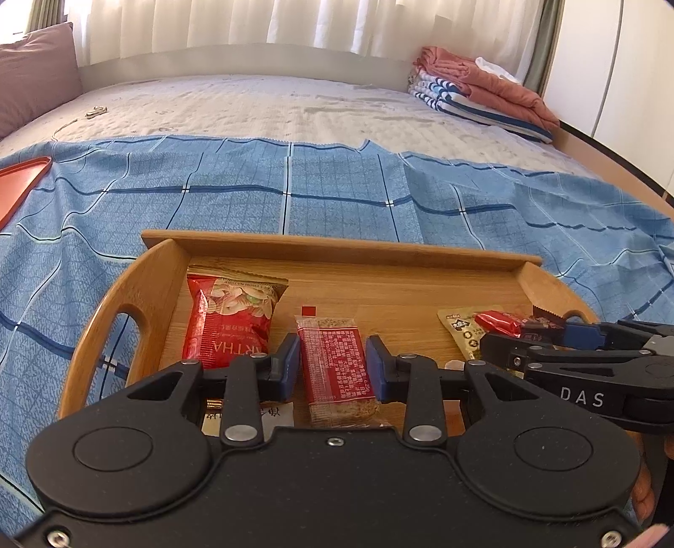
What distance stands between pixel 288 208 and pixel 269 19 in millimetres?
1162

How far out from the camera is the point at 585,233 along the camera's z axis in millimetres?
420

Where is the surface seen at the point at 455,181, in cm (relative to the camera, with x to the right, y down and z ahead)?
(18.8, -13.3, 46.1)

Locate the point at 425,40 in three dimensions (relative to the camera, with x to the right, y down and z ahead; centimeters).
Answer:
(40.1, -102.0, 111.3)

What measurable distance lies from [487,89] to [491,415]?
1.188 meters

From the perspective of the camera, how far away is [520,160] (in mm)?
694

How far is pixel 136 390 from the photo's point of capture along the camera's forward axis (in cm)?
7.1

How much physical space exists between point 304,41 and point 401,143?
2.768 feet

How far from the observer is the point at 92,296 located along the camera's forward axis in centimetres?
17.2

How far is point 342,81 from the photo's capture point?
3.903ft

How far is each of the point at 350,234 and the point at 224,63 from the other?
121.0cm

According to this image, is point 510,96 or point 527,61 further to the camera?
point 527,61

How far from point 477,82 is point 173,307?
114.0cm

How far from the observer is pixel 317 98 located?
2.700 feet

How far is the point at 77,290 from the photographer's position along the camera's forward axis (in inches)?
6.75

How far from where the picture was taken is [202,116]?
571 millimetres

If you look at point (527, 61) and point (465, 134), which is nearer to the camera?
point (465, 134)

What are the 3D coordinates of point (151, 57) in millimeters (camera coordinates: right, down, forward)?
(-787, -884, 942)

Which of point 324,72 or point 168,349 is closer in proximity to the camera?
point 168,349

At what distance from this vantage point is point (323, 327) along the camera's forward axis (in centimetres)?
16.6

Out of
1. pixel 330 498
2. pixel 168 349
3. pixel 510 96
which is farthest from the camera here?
pixel 510 96

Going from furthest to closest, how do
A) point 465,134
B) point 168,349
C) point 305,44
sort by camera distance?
point 305,44 > point 465,134 > point 168,349

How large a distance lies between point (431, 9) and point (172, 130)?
1.265 m
